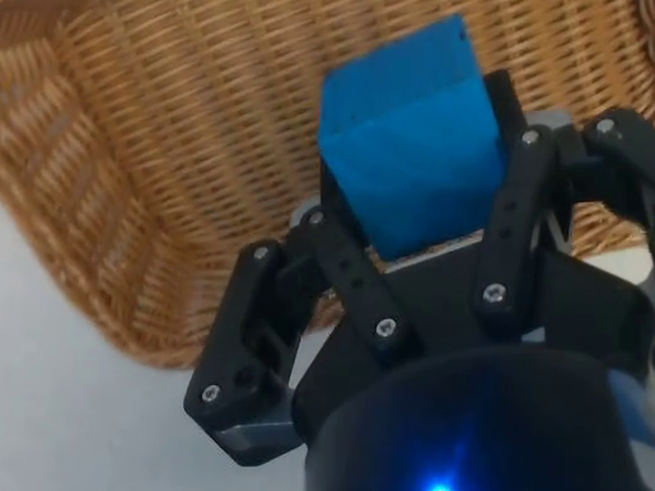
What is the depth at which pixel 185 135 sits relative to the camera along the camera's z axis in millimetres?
356

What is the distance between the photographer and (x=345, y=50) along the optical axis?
337mm

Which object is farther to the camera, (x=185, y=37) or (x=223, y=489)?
(x=223, y=489)

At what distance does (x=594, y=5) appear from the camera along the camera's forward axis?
32.9cm

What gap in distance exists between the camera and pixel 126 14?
331 mm

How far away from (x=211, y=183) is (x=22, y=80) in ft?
0.30

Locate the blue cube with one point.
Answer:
(412, 150)

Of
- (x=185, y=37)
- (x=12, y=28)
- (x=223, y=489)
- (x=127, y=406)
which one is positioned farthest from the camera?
(x=223, y=489)

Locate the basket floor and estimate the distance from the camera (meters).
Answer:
(191,94), 0.347 meters

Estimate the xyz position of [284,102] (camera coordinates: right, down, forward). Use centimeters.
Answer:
(-1.9, -6.5, 34.9)

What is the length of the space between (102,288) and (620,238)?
0.23 metres

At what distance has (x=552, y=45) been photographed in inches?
13.24

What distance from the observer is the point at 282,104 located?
13.77 inches

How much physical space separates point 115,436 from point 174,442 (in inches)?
1.42

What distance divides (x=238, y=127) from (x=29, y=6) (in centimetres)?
9.8

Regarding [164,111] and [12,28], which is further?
[164,111]

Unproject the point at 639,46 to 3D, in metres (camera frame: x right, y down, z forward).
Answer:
(0.135, -0.086, 0.336)

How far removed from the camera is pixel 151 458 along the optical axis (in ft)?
1.57

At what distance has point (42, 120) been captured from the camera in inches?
13.02
